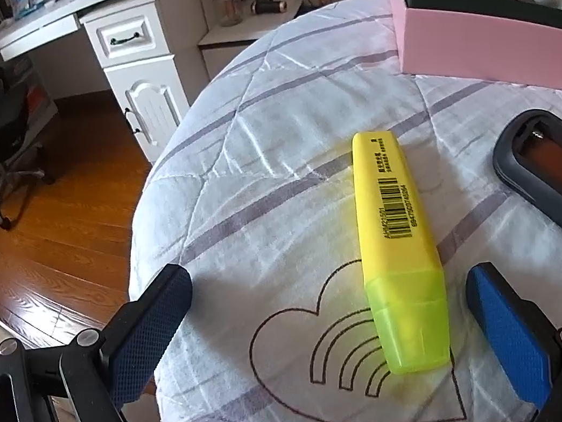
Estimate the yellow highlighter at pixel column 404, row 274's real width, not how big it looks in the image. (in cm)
About 2.4cm.
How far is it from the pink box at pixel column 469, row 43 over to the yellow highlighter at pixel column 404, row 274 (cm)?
About 15.9cm.
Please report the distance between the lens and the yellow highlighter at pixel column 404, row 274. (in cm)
About 9.5cm.
